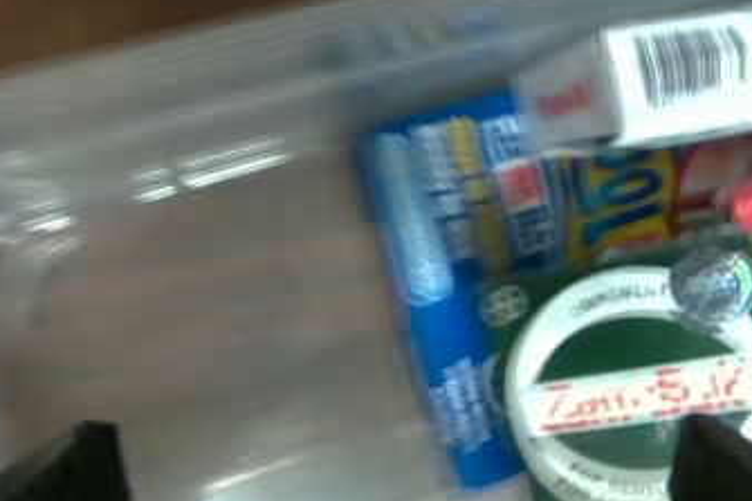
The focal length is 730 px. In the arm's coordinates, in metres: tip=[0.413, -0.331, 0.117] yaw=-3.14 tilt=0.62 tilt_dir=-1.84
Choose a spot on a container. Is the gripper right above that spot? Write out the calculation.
Container: pixel (7, 254)
Going straight down, the gripper lands at: (294, 366)
Offset right in the picture ≈ -0.082 m
Offset up in the picture ≈ 0.031 m
Picture right, in the arm's axes = (cos(yaw), sin(yaw)) = (cos(-3.14), sin(-3.14)) = (-1.000, -0.002)
Picture up, in the arm's axes = (-sin(yaw), cos(yaw)) = (0.002, -1.000)
Move = offset right × picture right + offset up × picture up = -0.082 × (-1.000, -0.002) + 0.031 × (0.002, -1.000) = (0.082, -0.031) m
Goal = tip + move = (0.413, -0.331) + (0.082, -0.031) = (0.495, -0.362) m
Length of the move = √(0.082² + (-0.031)²) = 0.088 m
Lined up (within 0.02 m)? 0.088 ≥ 0.02, so no
